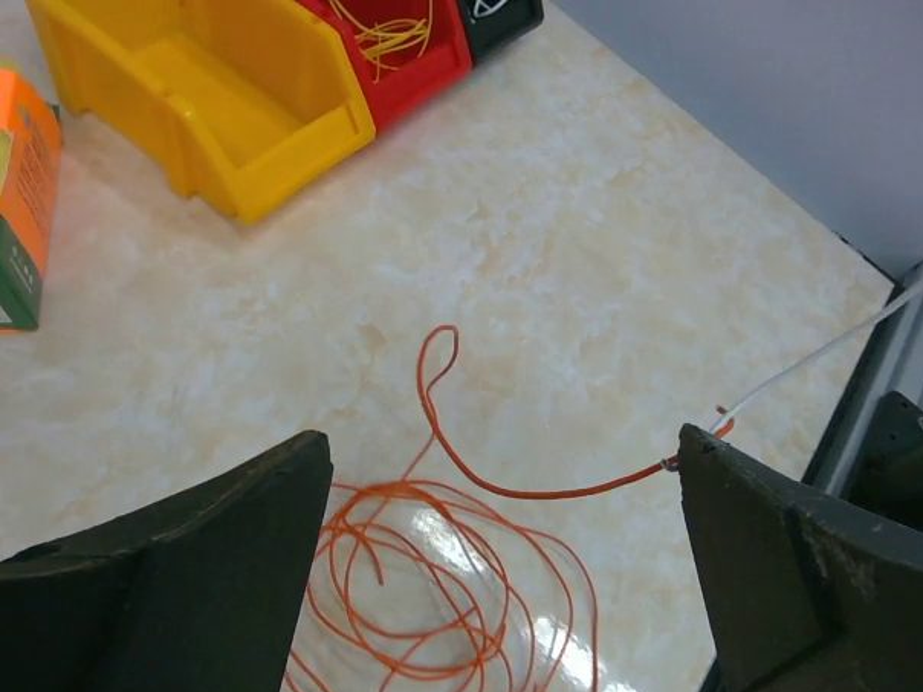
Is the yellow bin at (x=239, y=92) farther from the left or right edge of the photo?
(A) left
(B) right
(B) right

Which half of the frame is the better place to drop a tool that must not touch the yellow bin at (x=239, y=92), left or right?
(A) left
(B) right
(B) right

